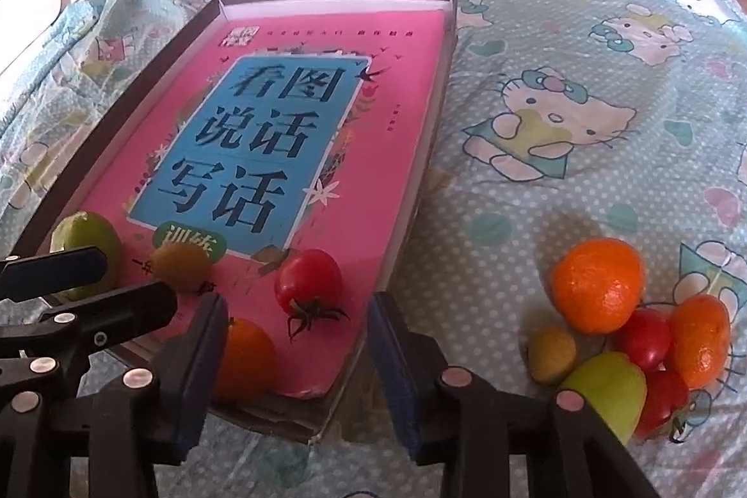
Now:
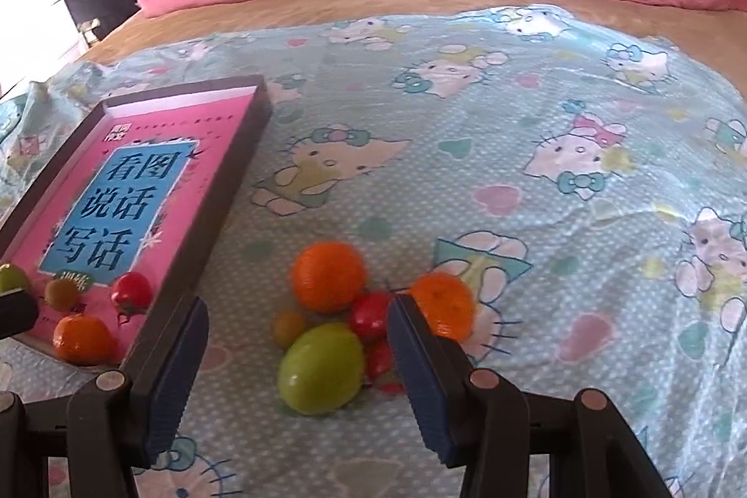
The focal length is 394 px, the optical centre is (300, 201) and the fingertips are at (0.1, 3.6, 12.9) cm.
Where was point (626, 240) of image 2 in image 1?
out of view
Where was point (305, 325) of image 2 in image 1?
[574, 350]
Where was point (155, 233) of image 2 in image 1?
[329, 184]
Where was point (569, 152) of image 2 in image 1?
out of view
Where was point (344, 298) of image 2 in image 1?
[624, 318]
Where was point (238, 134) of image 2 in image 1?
[438, 55]
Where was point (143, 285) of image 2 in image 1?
[333, 273]
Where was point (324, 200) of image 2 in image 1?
[563, 169]
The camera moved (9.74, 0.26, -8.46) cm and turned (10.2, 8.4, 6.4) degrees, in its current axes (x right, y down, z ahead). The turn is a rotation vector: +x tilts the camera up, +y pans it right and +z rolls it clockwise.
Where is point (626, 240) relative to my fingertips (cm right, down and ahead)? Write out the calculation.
In image 1: out of view, so can't triangulate
Depth ≈ 19.3 cm
Right of the camera ≈ 21.5 cm
Down from the camera ≈ 2.5 cm
From the fingertips = (right, down, depth) − fingertips = (21.5, 2.5, 19.3) − (0.1, 3.6, 12.9) = (21.4, -1.1, 6.4) cm
If I closed now, would that point be between the fingertips? no
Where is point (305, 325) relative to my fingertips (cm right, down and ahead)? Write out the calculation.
In image 1: (574, 350)
Lens distortion: too large to triangulate
Depth ≈ 20.9 cm
Right of the camera ≈ 0.2 cm
Down from the camera ≈ 6.8 cm
From the fingertips = (right, down, depth) − fingertips = (0.2, 6.8, 20.9) − (0.1, 3.6, 12.9) = (0.1, 3.2, 8.0) cm
If I closed now, would that point be between the fingertips? no
